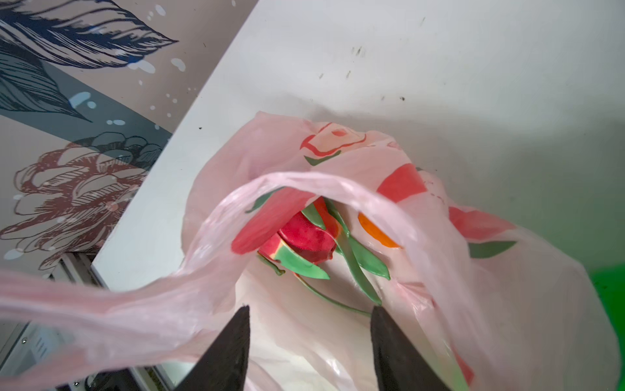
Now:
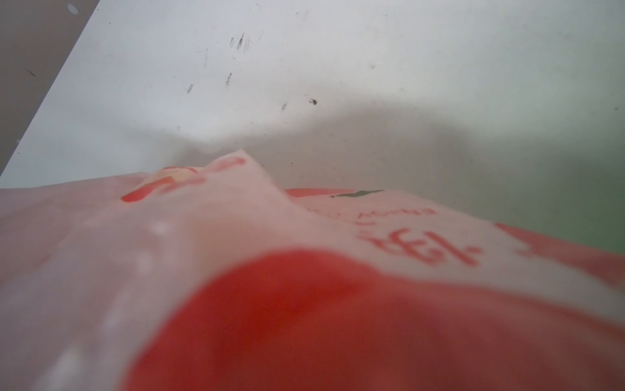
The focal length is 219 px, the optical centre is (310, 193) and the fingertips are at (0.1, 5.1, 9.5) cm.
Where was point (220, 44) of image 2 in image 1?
[345, 50]
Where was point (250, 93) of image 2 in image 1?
[361, 86]
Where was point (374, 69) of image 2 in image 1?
[444, 86]
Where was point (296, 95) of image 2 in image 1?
[390, 93]
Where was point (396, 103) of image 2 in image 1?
[454, 109]
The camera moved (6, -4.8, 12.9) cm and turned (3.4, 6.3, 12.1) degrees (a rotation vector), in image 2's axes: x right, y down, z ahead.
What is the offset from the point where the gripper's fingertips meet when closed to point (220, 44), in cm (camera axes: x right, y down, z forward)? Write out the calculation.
In image 1: (345, 50)
Lens distortion: small
With the camera's turn undone = (345, 50) rotated by (-3.4, -6.3, -12.1) degrees = (292, 67)
Shift in x = 292 - 220 = 72 px
Pixels from centre = 292 - 310 = -18 px
Depth = (focal length * move right - pixels from centre * move ahead) / shift = (219 * 6 - (-18) * 12.9) / 72 = (1314 - (-232.2)) / 72 = 1546.2 / 72 = 21.5 cm
Right of the camera: about -8.8 cm
Down from the camera: about -13.7 cm
Offset = (right, down, depth) - fingertips = (-8.8, -13.7, 21.5) - (0.1, 5.1, 9.5) = (-8.9, -18.8, 12.0) cm
Is that point where the fingertips would close? no
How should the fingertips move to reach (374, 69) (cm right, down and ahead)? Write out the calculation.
In image 1: (444, 86)
Lens distortion: small, but non-square pixels can throw off triangulation
Depth by eye: about 16.4 cm
Right of the camera: about 4.8 cm
Down from the camera: about -8.6 cm
Offset = (right, down, depth) - fingertips = (4.8, -8.6, 16.4) - (0.1, 5.1, 9.5) = (4.7, -13.7, 6.9) cm
Is that point where the fingertips would close? no
